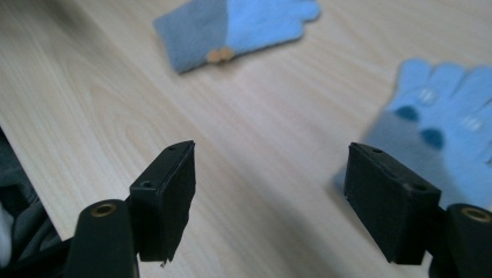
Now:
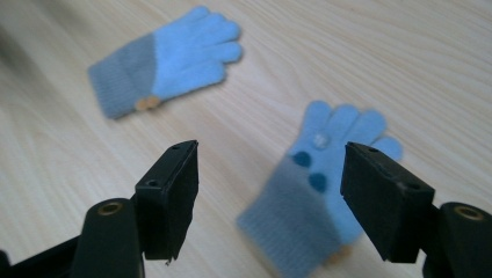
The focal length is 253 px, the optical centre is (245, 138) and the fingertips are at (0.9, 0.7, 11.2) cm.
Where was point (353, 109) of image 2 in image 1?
[457, 67]
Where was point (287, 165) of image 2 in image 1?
[388, 120]
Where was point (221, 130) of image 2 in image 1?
[301, 87]
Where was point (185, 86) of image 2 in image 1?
[260, 40]
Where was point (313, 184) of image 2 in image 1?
[426, 140]
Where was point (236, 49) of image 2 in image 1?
[314, 7]
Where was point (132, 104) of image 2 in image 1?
[204, 55]
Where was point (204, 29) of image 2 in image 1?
out of view
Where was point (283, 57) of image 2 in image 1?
[366, 17]
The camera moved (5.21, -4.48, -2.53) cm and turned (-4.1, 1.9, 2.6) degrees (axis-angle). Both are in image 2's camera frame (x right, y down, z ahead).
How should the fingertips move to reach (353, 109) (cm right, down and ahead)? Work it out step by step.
In image 1: (457, 67)
Lens distortion: small
With the camera's turn undone = (457, 67) rotated by (4.1, -1.9, -2.6) degrees = (444, 40)
Disparity in x = 444 - 353 = 91 px
Pixels from centre = 444 - 245 = 199 px
Depth = (focal length * move right - pixels from centre * move ahead) / disparity = (253 * 5.21 - 199 * (-2.53)) / 91 = (1318.13 - (-503.47)) / 91 = 1821.6 / 91 = 20.0 cm
Right of the camera = (x - centre x) * depth / focal length = (353 - 245) * 20.0 / 253 = 8.5 cm
Down from the camera = (y - centre y) * depth / focal length = (109 - 138) * 20.0 / 253 = -2.3 cm
From the fingertips = (right, down, depth) - fingertips = (8.5, -2.3, 20.0) - (0.9, 0.7, 11.2) = (7.6, -3.0, 8.8) cm
Between the fingers? no
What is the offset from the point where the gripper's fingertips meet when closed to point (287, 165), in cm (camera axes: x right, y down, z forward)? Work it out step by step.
In image 1: (388, 120)
Lens distortion: small
With the camera's turn undone = (388, 120) rotated by (4.1, -1.9, -2.6) degrees = (377, 96)
Disparity in x = 377 - 287 = 90 px
Pixels from centre = 377 - 245 = 132 px
Depth = (focal length * move right - pixels from centre * move ahead) / disparity = (253 * 5.21 - 132 * (-2.53)) / 90 = (1318.13 - (-333.96)) / 90 = 1652.09 / 90 = 18.4 cm
Right of the camera = (x - centre x) * depth / focal length = (287 - 245) * 18.4 / 253 = 3.1 cm
Down from the camera = (y - centre y) * depth / focal length = (165 - 138) * 18.4 / 253 = 2.0 cm
From the fingertips = (right, down, depth) - fingertips = (3.1, 2.0, 18.4) - (0.9, 0.7, 11.2) = (2.2, 1.3, 7.2) cm
Between the fingers? no
